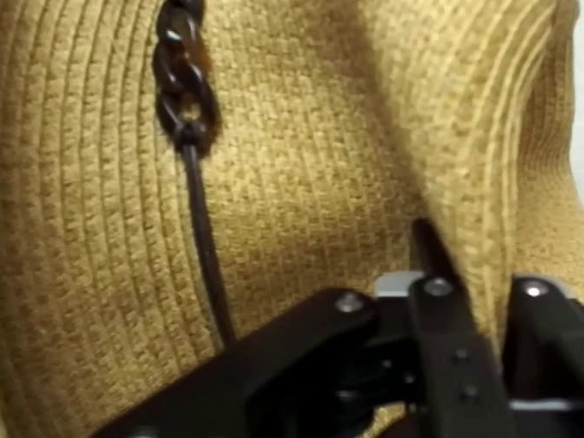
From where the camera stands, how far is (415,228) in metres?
0.157

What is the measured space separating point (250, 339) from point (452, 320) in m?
0.036

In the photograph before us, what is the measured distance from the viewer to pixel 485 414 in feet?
0.275

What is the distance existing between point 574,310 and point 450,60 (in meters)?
0.053

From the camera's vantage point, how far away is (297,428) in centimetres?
11.3

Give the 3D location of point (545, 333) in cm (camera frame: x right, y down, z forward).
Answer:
(4.4, 2.0, 10.8)

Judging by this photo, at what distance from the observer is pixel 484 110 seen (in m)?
0.119

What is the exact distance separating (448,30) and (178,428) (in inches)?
3.36

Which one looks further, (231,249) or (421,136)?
(231,249)

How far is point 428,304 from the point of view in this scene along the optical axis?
0.120 m

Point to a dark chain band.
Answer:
(183, 53)

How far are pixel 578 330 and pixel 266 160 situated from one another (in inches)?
3.36

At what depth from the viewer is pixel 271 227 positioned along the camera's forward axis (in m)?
0.164

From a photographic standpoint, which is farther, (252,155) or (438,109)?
(252,155)

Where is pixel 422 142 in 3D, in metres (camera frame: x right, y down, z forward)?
(0.026, -0.015, 0.123)

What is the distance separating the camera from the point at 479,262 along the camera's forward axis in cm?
12.1

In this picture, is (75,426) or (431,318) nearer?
(431,318)

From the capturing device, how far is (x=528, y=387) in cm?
11.5
